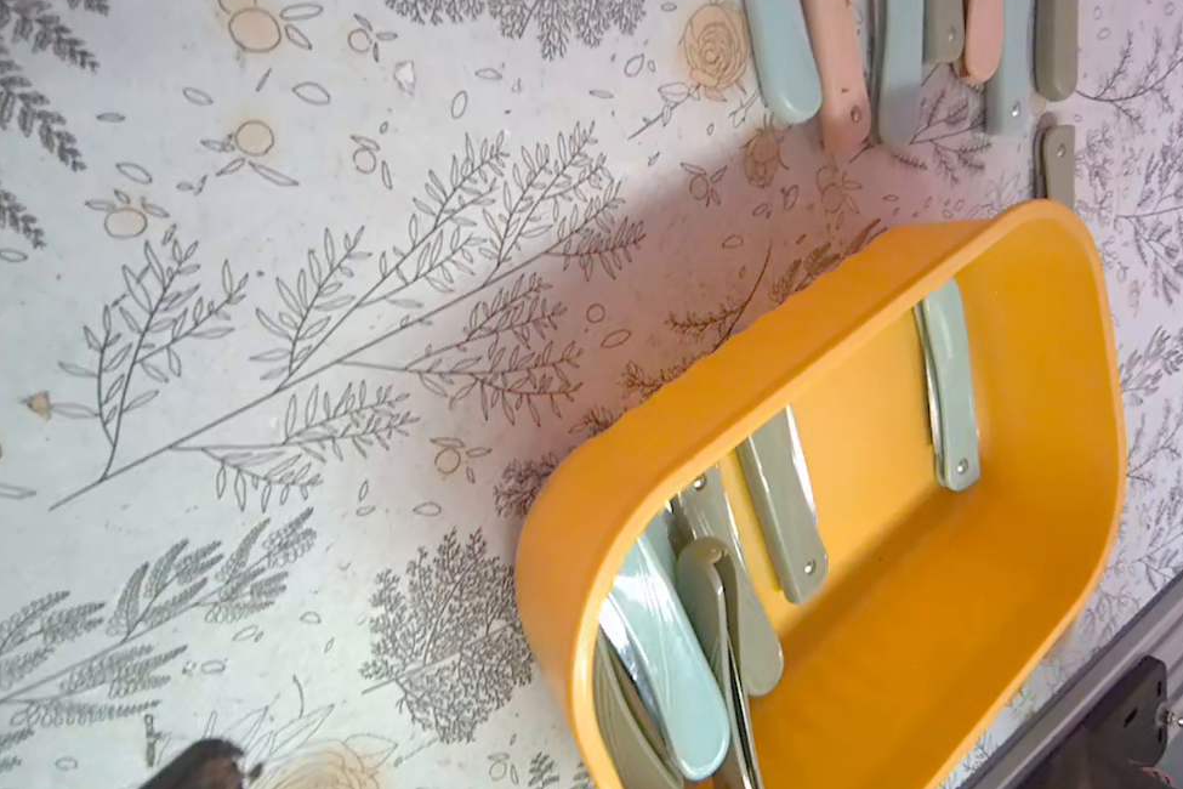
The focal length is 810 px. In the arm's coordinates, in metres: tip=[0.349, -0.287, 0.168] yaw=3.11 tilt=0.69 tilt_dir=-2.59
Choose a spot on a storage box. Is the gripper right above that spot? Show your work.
Storage box: at (959, 577)
Going straight down, the gripper lands at: (342, 453)
Gap right in the picture: about 0.242 m
Gap up in the picture: about -0.084 m
Picture right, in the arm's axes = (cos(yaw), sin(yaw)) = (cos(3.11), sin(3.11)) = (-1.000, 0.032)
Picture up, in the arm's axes = (-sin(yaw), cos(yaw)) = (-0.032, -1.000)
Move = gap right * picture right + gap up * picture up = 0.242 * (-1.000, 0.032) + (-0.084) * (-0.032, -1.000) = (-0.239, 0.092) m
Goal = tip + move = (0.349, -0.287) + (-0.239, 0.092) = (0.110, -0.195) m
Length of the move = sqrt((-0.239)^2 + 0.092^2) = 0.256 m
Lined up (within 0.02 m)? 0.256 >= 0.02, so no
